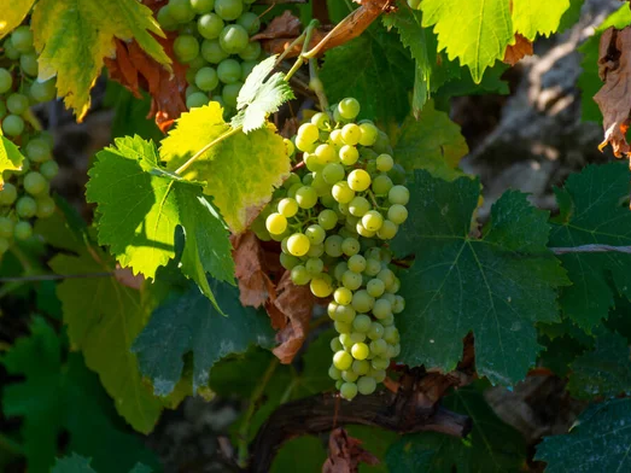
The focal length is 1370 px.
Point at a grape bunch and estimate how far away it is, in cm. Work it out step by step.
Location: (344, 238)
Edge pixels: (334, 107), (363, 392)
Apparent span = sqrt((363 - 334)**2 + (392 - 107)**2) = 286 px
Real span ~ 18.9 cm
Depth = focal length * real span / apparent span = 1370 * 18.9 / 286 = 90.5 cm
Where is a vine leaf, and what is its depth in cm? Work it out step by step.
Location: (475, 279)
Edge pixels: (451, 182), (500, 383)
Apparent span = sqrt((500 - 451)**2 + (383 - 182)**2) = 207 px
Real span ~ 14.4 cm
Depth = focal length * real span / apparent span = 1370 * 14.4 / 207 = 95.3 cm
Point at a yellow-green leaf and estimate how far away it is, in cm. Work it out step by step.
Location: (228, 162)
Edge pixels: (177, 124), (270, 194)
Apparent span = sqrt((270 - 177)**2 + (194 - 124)**2) = 116 px
Real span ~ 7.7 cm
Depth = focal length * real span / apparent span = 1370 * 7.7 / 116 = 90.9 cm
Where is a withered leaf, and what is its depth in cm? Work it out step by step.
Location: (618, 85)
Edge pixels: (615, 155), (621, 29)
Apparent span = sqrt((621 - 615)**2 + (155 - 29)**2) = 126 px
Real span ~ 7.5 cm
Depth = focal length * real span / apparent span = 1370 * 7.5 / 126 = 81.5 cm
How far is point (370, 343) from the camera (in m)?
0.916
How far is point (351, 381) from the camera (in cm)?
93.0
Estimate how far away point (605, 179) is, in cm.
106.3
